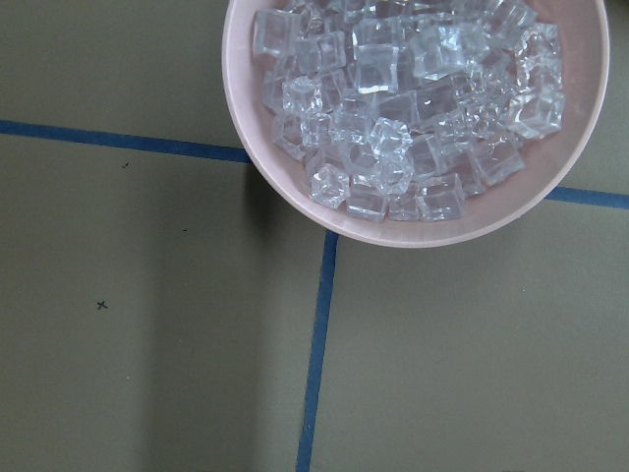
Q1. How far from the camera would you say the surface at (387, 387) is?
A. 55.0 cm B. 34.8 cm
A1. B. 34.8 cm

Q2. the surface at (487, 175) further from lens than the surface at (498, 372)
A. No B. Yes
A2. A. No

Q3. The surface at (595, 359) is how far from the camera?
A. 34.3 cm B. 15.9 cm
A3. A. 34.3 cm

